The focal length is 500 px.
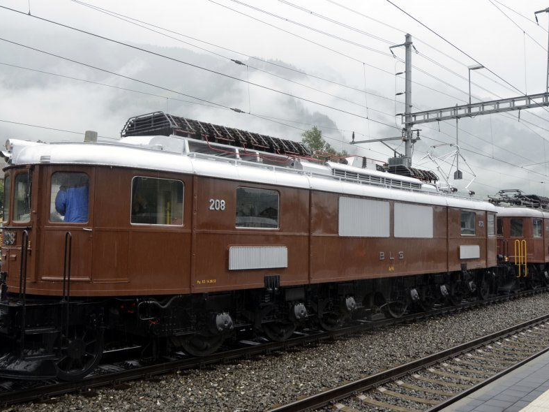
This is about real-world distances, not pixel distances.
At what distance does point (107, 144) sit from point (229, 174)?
6.66 ft

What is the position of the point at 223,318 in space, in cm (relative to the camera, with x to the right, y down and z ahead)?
(-84, 187, 836)

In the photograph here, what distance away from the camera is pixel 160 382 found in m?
7.20

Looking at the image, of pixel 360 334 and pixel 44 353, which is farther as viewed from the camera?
pixel 360 334

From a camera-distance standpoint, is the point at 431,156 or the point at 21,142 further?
the point at 431,156

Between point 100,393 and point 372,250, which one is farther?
point 372,250

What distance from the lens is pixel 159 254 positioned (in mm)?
7445

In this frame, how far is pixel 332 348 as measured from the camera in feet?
31.9

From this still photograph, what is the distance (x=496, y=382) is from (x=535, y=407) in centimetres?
146

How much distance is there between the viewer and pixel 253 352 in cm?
892

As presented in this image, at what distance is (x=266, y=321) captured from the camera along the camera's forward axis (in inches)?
370

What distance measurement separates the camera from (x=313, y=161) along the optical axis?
10.9 m

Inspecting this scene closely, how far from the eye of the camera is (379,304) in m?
12.7

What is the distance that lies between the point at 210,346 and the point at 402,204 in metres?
6.32

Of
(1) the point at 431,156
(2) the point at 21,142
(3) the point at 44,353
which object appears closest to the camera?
(3) the point at 44,353

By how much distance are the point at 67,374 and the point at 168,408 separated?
4.78ft

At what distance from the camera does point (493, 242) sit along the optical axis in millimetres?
17146

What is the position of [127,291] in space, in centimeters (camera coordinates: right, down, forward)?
(-208, 121, 713)

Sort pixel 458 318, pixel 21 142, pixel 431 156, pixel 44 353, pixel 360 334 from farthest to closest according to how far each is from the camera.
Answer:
pixel 431 156, pixel 458 318, pixel 360 334, pixel 21 142, pixel 44 353

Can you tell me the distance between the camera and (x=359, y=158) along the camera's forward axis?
13.2 metres

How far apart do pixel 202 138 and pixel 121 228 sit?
2995mm

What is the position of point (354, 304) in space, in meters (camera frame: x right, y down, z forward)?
(1.77, 2.18, 11.15)

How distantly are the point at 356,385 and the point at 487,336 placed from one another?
4.90m
